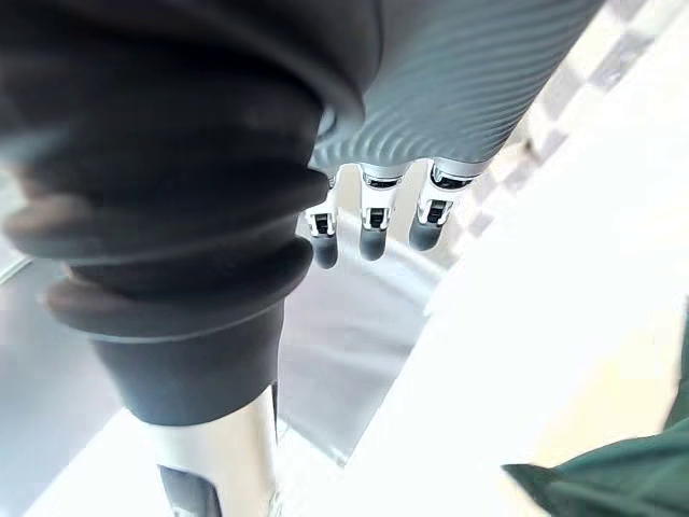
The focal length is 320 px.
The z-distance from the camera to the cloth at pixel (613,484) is 17.8 cm.
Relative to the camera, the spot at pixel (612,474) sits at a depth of 18.4 cm.
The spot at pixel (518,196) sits 94.9 cm from the camera.
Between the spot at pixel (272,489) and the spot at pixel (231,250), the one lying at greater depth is the spot at pixel (272,489).
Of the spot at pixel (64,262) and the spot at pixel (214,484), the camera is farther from the spot at pixel (214,484).
